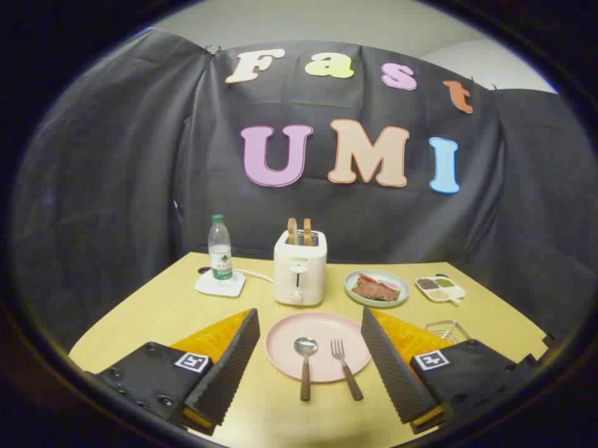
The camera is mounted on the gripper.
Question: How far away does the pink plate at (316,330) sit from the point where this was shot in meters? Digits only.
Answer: 0.37

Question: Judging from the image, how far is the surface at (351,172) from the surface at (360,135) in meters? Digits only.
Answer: 0.20

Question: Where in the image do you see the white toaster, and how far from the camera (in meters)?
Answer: (300,274), 0.46 meters

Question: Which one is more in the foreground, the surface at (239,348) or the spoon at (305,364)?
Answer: surface at (239,348)

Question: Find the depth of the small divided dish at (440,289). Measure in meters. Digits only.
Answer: 0.51

